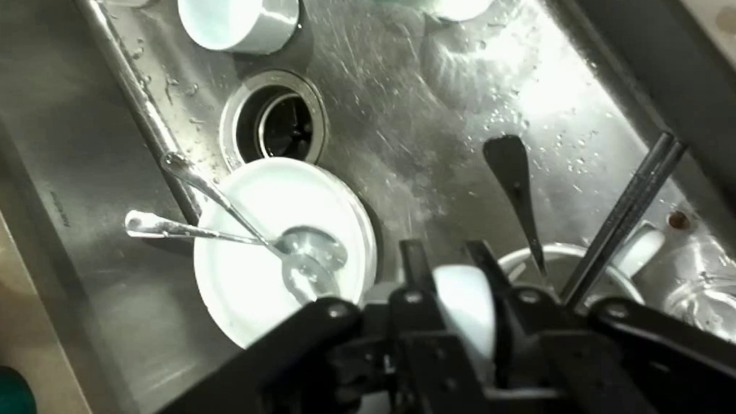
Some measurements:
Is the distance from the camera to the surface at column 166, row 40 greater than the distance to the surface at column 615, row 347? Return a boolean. True
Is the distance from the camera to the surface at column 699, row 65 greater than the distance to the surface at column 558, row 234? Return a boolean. False
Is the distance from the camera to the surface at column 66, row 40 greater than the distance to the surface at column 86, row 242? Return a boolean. True
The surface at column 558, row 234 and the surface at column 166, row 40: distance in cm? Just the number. 42.7
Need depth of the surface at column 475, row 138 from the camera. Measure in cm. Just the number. 42.3
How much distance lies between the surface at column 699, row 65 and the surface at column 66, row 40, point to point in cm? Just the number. 54.5
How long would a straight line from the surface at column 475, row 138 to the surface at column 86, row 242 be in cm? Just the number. 32.3
